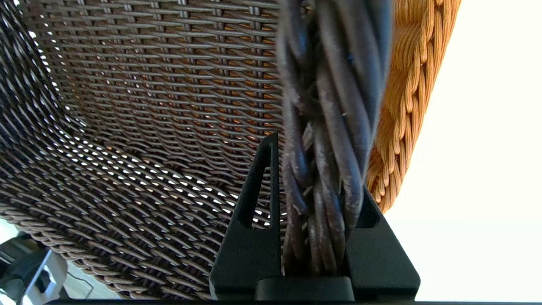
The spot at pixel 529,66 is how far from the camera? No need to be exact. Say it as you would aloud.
Two hundred fifteen millimetres.
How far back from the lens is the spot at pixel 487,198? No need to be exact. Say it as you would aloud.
Two hundred sixty-four millimetres.
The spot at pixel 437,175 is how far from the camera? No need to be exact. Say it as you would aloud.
Two hundred seventy-three millimetres.
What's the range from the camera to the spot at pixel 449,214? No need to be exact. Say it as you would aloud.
Two hundred eighty-four millimetres.
